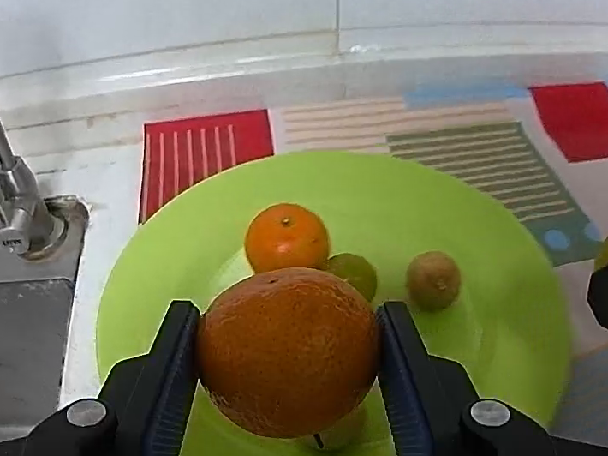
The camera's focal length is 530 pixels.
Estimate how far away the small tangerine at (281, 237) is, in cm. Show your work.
Physical size: about 4.0 cm
Endpoints: (244, 240), (328, 234)
Size in the image = sqrt((328 - 244)^2 + (240 - 234)^2) = 84 px
Depth = focal length * physical size / size in the image = 530 * 4.0 / 84 = 25.2 cm
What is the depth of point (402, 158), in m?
0.343
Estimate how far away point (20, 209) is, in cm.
28.3
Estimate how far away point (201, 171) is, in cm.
32.9
